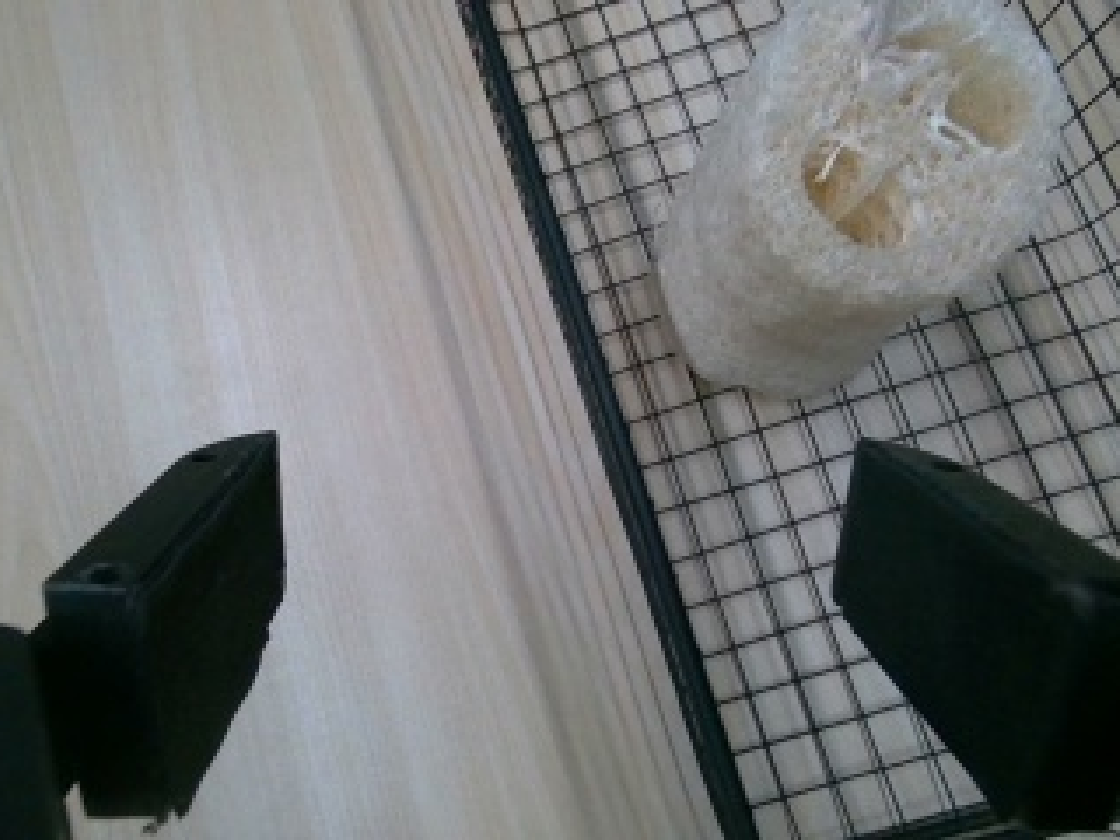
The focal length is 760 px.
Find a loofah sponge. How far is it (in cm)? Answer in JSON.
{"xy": [859, 201], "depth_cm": 14.3}
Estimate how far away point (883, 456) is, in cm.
8.8
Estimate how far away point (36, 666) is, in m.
0.062
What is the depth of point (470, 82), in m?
0.241
